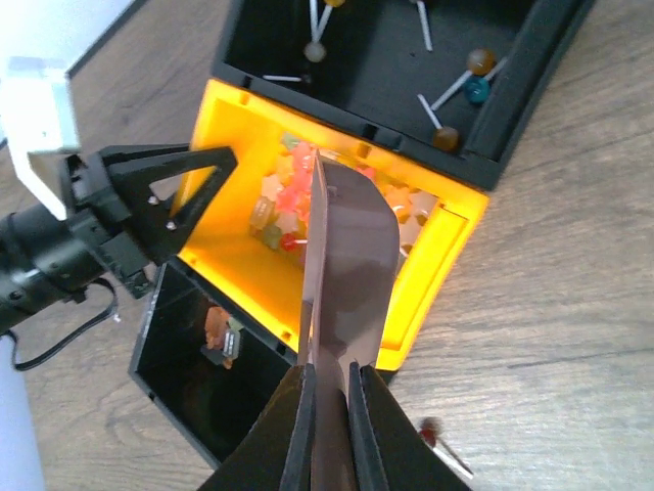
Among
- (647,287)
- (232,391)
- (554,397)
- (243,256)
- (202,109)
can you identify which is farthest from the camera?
(232,391)

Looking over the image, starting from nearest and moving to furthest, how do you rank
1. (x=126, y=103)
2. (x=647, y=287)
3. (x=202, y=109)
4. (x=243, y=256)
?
(x=647, y=287) → (x=202, y=109) → (x=243, y=256) → (x=126, y=103)

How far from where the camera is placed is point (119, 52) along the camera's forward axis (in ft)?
1.417

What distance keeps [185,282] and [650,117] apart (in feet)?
1.031

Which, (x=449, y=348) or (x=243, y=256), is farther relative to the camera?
(x=243, y=256)

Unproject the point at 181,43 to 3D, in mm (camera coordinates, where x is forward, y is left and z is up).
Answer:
(380, 138, 194)

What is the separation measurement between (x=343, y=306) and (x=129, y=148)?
213 mm

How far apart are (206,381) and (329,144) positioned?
0.230m

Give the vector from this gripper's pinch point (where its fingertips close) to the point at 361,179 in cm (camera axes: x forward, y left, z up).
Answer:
(4.3, -1.1, 5.7)

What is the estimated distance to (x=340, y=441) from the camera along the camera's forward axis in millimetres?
78

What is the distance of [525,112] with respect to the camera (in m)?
0.203

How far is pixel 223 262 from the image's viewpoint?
27.2cm

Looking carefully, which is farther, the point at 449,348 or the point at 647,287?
the point at 449,348

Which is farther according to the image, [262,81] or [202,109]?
[202,109]

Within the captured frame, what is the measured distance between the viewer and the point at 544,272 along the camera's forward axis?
231 millimetres

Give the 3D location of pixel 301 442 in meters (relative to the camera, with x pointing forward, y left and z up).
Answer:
(0.063, 0.004, -0.031)

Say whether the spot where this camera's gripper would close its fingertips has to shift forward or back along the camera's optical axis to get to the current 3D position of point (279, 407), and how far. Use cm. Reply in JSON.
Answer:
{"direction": "back", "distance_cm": 2.4}

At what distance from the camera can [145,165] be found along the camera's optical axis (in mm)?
234

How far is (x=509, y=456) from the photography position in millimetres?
248

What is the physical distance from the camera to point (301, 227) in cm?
30.7

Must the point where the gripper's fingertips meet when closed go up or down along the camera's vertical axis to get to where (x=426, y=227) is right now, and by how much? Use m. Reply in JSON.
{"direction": "up", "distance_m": 0.044}

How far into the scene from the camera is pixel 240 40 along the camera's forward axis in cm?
24.7

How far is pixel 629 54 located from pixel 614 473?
0.740ft

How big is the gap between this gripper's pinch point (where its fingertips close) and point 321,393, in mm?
7

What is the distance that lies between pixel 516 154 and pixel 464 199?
5.8 centimetres

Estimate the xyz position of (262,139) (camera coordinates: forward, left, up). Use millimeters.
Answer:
(298, 47, 79)

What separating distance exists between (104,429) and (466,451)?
446 millimetres
